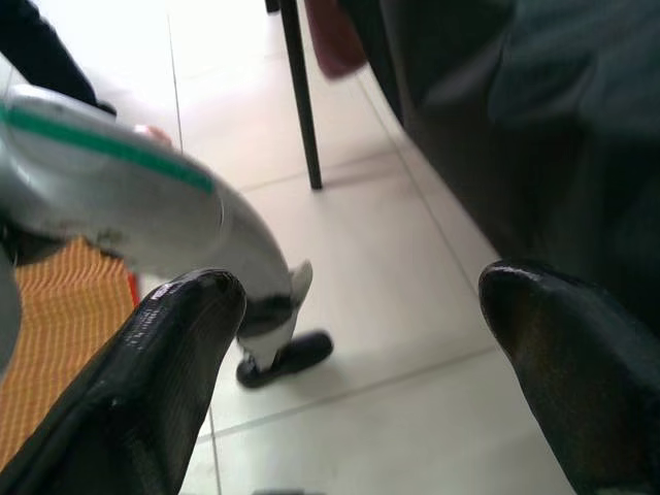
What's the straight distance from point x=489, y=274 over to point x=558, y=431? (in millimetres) 35 millimetres
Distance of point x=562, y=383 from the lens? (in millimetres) 75 millimetres
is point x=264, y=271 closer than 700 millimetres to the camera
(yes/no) yes
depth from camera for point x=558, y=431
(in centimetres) 7.6 centimetres
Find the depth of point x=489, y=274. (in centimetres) 9.7 centimetres
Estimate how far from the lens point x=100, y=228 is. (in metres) 0.256 metres
